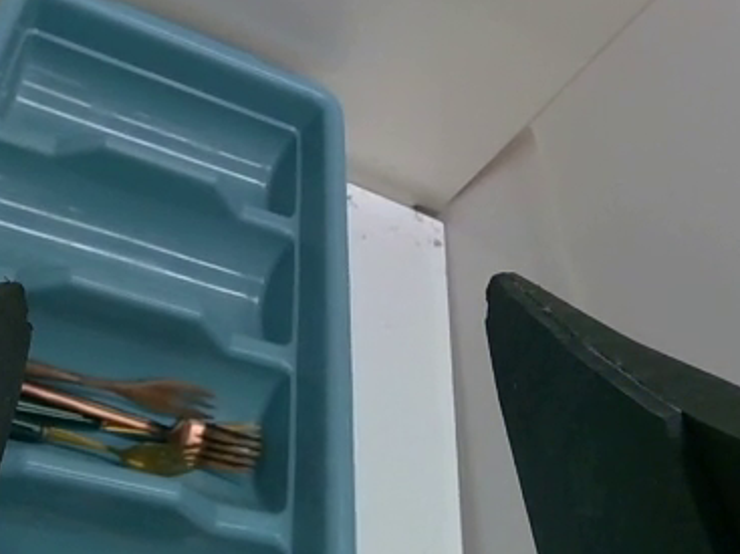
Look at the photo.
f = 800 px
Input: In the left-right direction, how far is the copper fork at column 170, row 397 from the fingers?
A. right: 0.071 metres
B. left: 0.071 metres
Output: B. left: 0.071 metres
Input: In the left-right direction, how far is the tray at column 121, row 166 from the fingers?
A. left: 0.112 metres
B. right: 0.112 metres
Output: A. left: 0.112 metres
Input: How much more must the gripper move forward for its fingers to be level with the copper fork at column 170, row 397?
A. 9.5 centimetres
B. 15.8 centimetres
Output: B. 15.8 centimetres
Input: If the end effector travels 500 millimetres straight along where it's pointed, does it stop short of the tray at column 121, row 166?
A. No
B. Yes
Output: A. No
